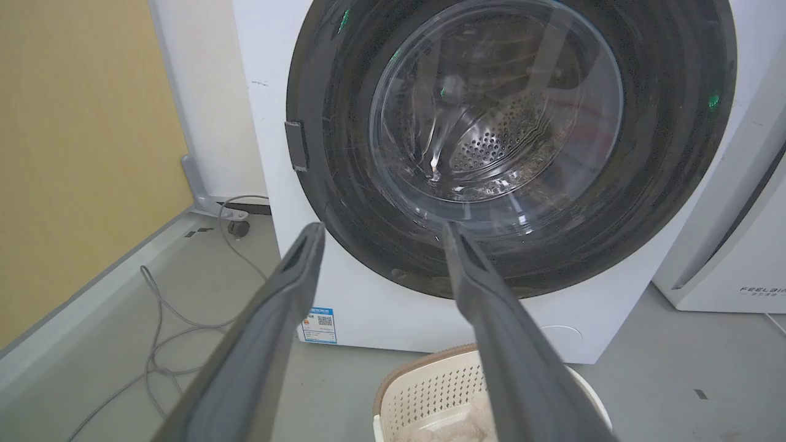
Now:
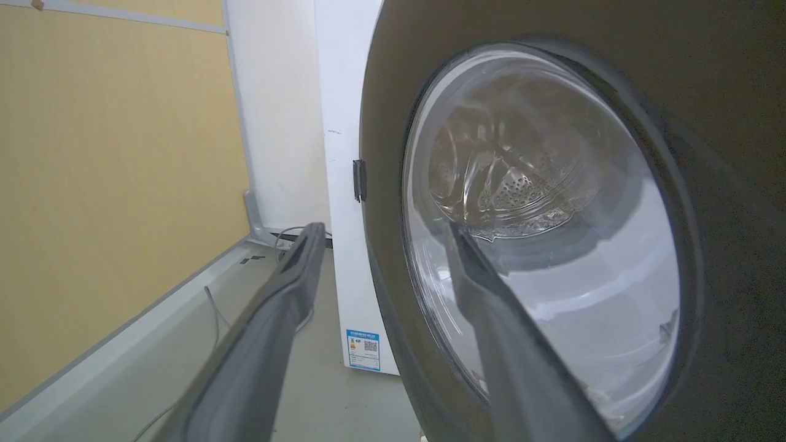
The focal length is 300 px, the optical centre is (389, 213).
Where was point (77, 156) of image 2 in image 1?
out of view
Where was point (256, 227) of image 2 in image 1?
[201, 196]
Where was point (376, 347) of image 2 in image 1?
[330, 322]
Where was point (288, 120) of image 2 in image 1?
[225, 73]
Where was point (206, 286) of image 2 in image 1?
[144, 265]
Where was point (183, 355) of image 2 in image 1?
[122, 341]
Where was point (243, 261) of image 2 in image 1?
[188, 235]
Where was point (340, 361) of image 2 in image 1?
[295, 336]
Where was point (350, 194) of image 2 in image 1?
[285, 156]
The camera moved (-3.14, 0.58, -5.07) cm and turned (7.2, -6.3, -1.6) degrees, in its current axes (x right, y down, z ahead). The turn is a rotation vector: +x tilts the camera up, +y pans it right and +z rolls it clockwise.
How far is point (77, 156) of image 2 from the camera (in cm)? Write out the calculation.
In image 1: out of view, so can't triangulate
Depth ≈ 59.0 cm
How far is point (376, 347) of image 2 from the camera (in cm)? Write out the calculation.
In image 1: (330, 322)
Lens distortion: small
Corrected for the turn = (330, 322) rotated by (-7.2, 6.3, 1.6) degrees = (358, 363)
Disparity in x = 358 - 376 = -18 px
Pixels from centre = 358 - 389 = -31 px
Depth = (focal length × move right - pixels from centre × move ahead) / disparity = (300 × (-3.14) - (-31) × (-5.07)) / (-18) = (-942 - 157.17) / (-18) = -1099.17 / (-18) = 61.1 cm
